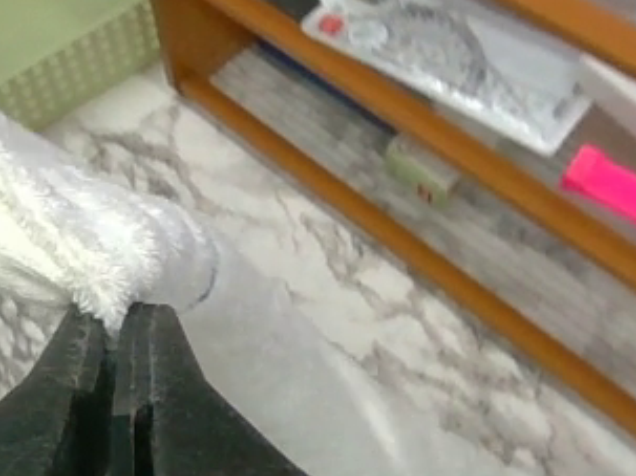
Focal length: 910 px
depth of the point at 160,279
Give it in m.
The point at 160,279 sits about 0.149 m away.

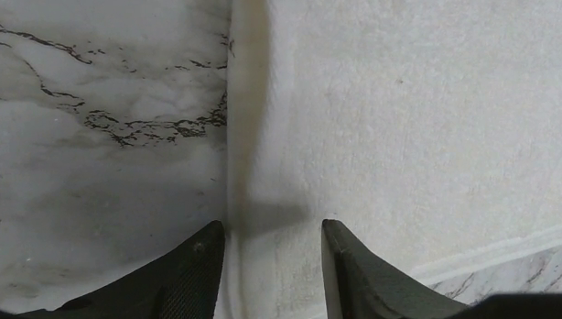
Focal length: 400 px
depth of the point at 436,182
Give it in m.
The point at 436,182 sits about 0.185 m away.

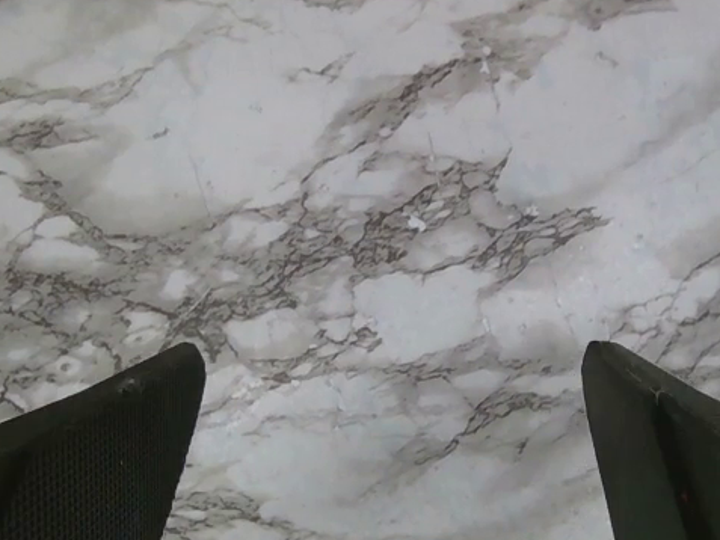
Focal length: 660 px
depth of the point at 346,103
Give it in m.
The point at 346,103 sits about 0.317 m away.

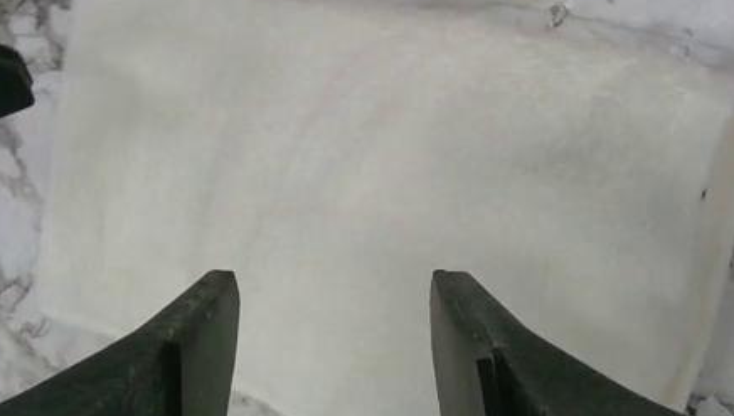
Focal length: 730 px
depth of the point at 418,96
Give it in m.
The point at 418,96 sits about 0.252 m away.

